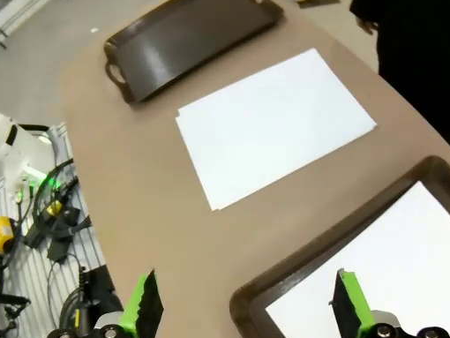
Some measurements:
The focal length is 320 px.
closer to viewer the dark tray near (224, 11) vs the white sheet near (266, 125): The white sheet.
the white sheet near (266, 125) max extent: 301 millimeters.
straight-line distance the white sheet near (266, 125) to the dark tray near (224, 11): 359 millimeters.
